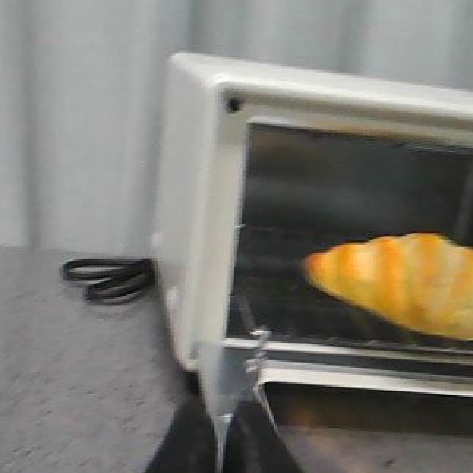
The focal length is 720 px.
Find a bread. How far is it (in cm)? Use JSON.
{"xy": [429, 284], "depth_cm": 40.7}
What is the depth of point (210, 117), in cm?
39.1
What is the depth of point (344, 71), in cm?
73.7
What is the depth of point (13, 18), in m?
0.644
